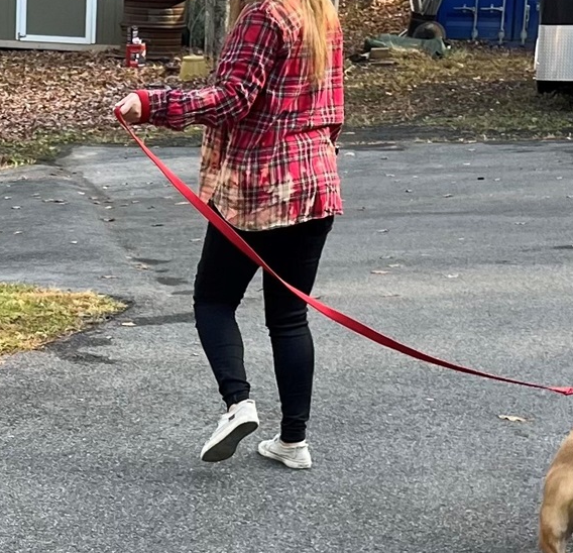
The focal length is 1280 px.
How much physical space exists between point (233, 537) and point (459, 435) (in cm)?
129

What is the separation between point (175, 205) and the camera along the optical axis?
1114cm

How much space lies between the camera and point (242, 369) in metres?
4.25

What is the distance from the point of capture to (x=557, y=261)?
8.33 meters

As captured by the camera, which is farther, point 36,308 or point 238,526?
point 36,308

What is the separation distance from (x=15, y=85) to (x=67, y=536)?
16.6 m

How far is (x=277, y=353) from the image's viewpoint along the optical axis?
4.19 metres

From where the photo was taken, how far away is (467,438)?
15.8ft

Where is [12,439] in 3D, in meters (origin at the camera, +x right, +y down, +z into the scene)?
(-1.00, 0.60, 4.70)

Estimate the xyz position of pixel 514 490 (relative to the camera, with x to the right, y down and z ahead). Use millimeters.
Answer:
(762, 715, 4313)

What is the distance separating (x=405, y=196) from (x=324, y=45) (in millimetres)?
7445

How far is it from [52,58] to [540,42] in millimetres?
10420

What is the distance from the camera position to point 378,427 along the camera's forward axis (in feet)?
16.2

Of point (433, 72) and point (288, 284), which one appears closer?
point (288, 284)

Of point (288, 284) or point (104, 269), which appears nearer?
point (288, 284)

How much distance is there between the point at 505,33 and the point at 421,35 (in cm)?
186

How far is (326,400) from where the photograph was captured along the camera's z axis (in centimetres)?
531

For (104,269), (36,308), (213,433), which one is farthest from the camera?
(104,269)

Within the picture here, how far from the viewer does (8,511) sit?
13.2 ft

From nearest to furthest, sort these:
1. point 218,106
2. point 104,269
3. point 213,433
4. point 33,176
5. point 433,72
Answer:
point 218,106, point 213,433, point 104,269, point 33,176, point 433,72

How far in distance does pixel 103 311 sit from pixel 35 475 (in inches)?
101

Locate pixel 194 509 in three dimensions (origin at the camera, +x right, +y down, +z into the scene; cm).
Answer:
(-29, 73, 407)

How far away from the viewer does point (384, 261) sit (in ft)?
28.1
